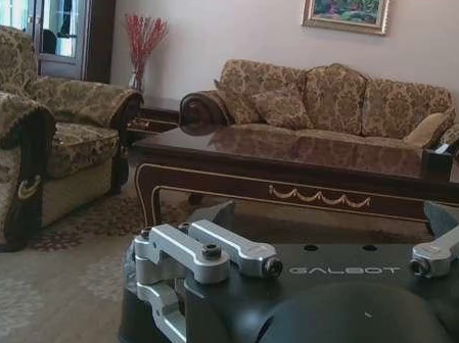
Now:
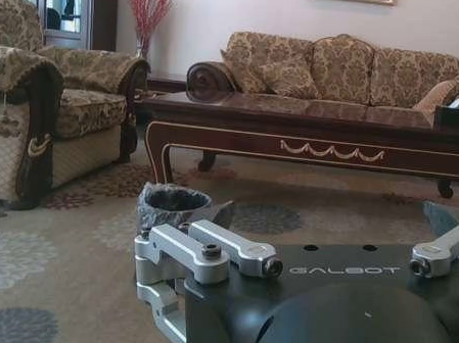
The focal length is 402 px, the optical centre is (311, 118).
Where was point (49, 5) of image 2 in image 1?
[45, 27]
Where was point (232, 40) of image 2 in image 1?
[226, 68]
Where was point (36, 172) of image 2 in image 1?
[25, 214]
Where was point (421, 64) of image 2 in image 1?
[412, 96]
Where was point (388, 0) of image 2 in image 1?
[381, 31]
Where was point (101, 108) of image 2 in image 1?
[93, 146]
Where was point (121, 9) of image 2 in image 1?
[117, 34]
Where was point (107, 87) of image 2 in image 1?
[100, 121]
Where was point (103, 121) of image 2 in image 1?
[95, 158]
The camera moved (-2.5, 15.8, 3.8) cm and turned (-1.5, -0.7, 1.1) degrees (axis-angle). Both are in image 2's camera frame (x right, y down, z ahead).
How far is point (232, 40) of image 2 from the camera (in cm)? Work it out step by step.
Same point in image 1: (226, 68)
Lens distortion: small
Without the rotation = (226, 68) rotated by (1.5, 0.7, -1.1) degrees = (230, 59)
Parallax in y = 59 − 40 = 19 px
Pixels from centre = 59 − 118 = -59 px
Depth = (focal length × move down − pixels from centre × move ahead) ÷ parallax = (402 × 15.8 − (-59) × 3.8) ÷ 19 = (6351.6 − (-224.2)) ÷ 19 = 6575.8 ÷ 19 = 346.1 cm
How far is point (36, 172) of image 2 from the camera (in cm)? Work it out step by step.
Same point in image 1: (25, 214)
Lens distortion: small
Without the rotation = (25, 214) rotated by (1.5, 0.7, -1.1) degrees = (36, 208)
Parallax in y = 208 − 172 = 36 px
Pixels from centre = 208 − 118 = 90 px
Depth = (focal length × move down − pixels from centre × move ahead) ÷ parallax = (402 × 15.8 − 90 × 3.8) ÷ 36 = (6351.6 − 342) ÷ 36 = 6009.6 ÷ 36 = 166.9 cm
